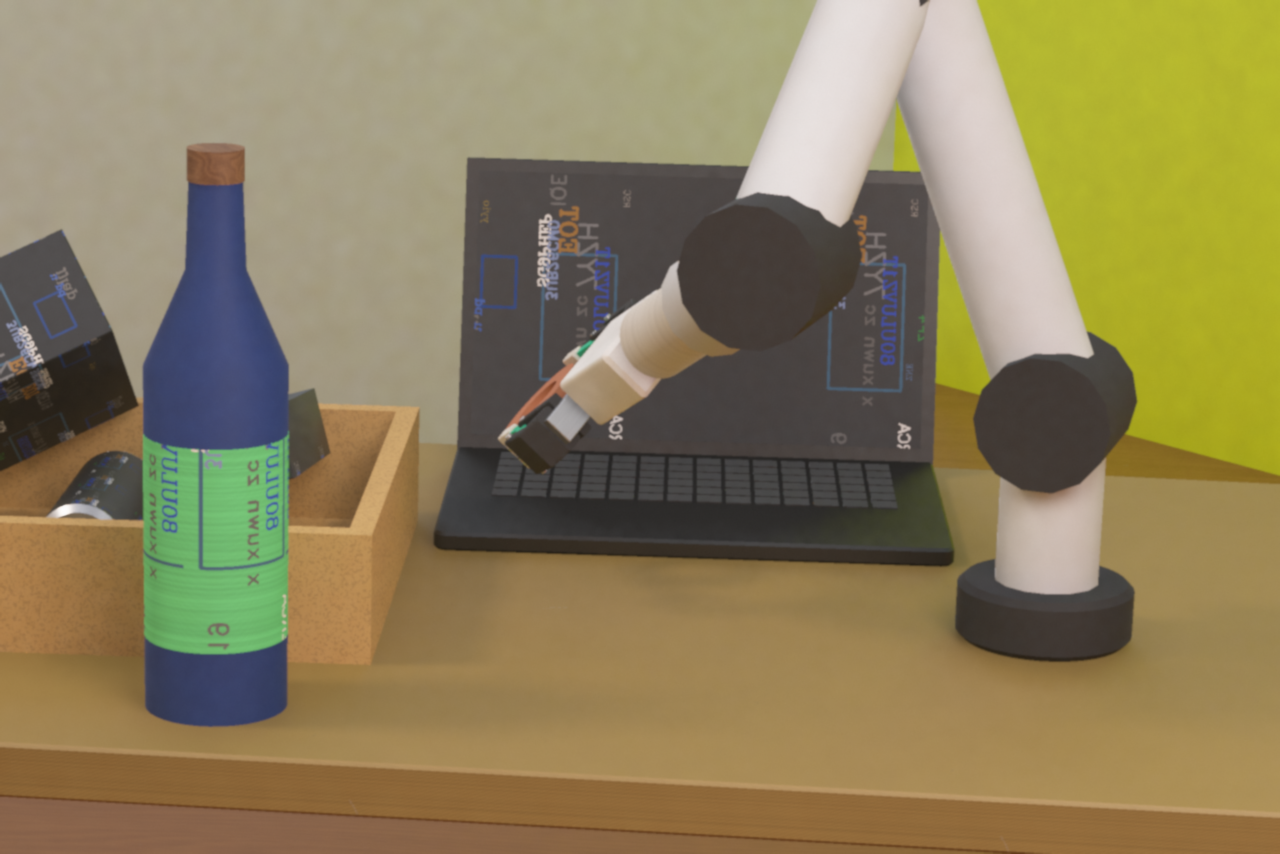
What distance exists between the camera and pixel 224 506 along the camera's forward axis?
1.748m

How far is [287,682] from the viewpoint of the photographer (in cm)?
181.0

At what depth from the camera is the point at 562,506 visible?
7.130ft

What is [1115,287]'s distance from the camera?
217.31 inches

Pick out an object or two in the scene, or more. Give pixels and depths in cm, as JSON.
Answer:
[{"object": "bottle", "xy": [215, 475], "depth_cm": 174.3}]

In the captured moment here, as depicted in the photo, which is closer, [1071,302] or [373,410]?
[1071,302]

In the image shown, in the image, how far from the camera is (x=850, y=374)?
7.588 ft

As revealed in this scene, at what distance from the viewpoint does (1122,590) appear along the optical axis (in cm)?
194.6

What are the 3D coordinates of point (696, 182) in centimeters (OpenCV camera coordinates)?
(3.9, -16.8, 231.8)

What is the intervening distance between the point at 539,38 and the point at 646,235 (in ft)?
9.912

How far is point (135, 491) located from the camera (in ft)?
6.730

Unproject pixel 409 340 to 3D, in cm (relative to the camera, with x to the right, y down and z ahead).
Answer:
(-35.8, -13.4, 524.8)

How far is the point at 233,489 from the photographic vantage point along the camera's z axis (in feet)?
5.732

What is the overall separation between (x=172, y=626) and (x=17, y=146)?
3.059m

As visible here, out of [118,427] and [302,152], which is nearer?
[118,427]

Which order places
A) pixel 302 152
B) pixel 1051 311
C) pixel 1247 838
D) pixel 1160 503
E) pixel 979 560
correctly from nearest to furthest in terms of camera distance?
1. pixel 1247 838
2. pixel 1051 311
3. pixel 979 560
4. pixel 1160 503
5. pixel 302 152

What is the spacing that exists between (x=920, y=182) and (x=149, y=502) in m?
0.740

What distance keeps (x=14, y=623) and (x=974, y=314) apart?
1.860 feet
